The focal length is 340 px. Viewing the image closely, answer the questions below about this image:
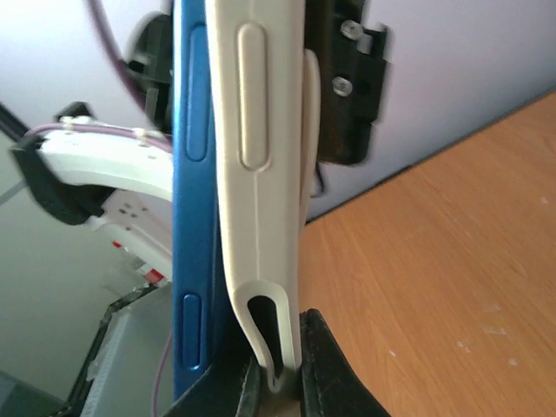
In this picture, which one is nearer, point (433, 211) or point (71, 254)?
point (433, 211)

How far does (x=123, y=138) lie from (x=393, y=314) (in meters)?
0.41

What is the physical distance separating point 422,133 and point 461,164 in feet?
0.47

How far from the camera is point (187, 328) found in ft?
0.22

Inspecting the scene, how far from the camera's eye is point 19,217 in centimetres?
91.8

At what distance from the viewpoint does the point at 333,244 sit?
0.66 metres

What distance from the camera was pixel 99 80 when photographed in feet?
2.03

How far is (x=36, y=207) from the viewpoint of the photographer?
0.90m

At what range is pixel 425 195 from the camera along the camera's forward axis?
613mm

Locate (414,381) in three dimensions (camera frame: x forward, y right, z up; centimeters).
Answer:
(40.4, 16.5, -21.0)

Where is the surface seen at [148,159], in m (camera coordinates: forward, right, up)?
(0.303, -0.116, 0.042)

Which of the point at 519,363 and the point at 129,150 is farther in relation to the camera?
the point at 519,363

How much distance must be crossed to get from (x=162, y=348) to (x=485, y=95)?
0.86 meters

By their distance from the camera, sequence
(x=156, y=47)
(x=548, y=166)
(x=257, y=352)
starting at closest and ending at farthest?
1. (x=257, y=352)
2. (x=156, y=47)
3. (x=548, y=166)

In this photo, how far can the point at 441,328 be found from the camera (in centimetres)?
43.1

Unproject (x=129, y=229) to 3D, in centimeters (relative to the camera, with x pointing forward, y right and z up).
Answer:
(42.3, -18.5, -2.9)

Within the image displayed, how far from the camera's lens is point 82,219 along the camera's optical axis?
0.40 m

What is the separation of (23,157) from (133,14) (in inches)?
14.13

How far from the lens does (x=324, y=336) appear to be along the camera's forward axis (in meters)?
0.07

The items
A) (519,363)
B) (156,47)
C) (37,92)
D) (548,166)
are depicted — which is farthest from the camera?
(37,92)

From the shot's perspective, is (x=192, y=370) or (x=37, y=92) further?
(x=37, y=92)

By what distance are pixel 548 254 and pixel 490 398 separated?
19.6 cm

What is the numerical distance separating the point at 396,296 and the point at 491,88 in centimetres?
49.5
